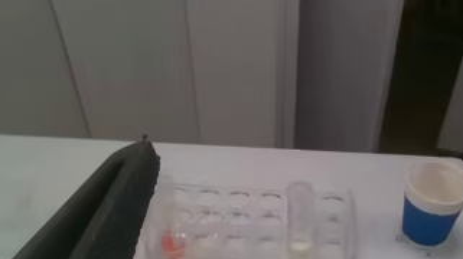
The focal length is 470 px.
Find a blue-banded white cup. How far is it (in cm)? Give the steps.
Pixel: (439, 186)
Edges: (433, 244), (440, 161)
Apparent span = √((440 - 433)² + (244 - 161)²) = 83 px
Real span ≈ 10.2 cm
Distance from the camera = focal length · real span / apparent span = 470 · 10.2 / 83 = 57.8 cm
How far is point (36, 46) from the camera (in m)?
1.391
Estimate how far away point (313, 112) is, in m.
1.485
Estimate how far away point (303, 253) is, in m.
0.529
